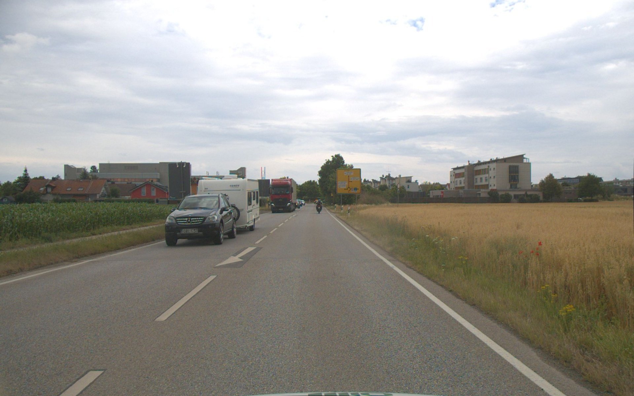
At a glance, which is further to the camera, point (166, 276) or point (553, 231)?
point (553, 231)

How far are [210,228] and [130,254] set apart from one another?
3.58 meters

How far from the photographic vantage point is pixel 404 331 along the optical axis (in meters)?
6.22

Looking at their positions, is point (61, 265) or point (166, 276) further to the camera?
point (61, 265)

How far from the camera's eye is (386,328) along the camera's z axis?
6.36m

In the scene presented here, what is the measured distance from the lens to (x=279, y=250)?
51.7 ft

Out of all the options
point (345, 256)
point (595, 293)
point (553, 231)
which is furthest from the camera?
point (345, 256)

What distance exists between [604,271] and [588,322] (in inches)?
51.0

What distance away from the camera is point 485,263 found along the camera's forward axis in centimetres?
1092

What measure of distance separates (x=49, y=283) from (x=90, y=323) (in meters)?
4.10

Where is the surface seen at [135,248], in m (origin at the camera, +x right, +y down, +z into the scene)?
(-6.16, 1.68, 17.59)

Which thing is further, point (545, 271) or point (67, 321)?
point (545, 271)

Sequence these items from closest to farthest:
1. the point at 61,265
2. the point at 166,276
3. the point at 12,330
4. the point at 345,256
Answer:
the point at 12,330 → the point at 166,276 → the point at 61,265 → the point at 345,256

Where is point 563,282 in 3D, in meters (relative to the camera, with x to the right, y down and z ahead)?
(3.46, 1.21, 7.65)

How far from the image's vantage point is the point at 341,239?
822 inches

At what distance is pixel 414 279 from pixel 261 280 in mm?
2983

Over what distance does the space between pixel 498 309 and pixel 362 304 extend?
188 cm

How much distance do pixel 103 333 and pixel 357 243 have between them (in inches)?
523

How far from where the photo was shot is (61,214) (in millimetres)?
28096

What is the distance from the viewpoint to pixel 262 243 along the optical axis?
59.6 ft

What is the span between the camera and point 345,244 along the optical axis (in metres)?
18.4

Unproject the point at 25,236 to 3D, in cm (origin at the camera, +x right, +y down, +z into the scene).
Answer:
(-1368, 184, 2459)

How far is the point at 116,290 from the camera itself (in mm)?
8973
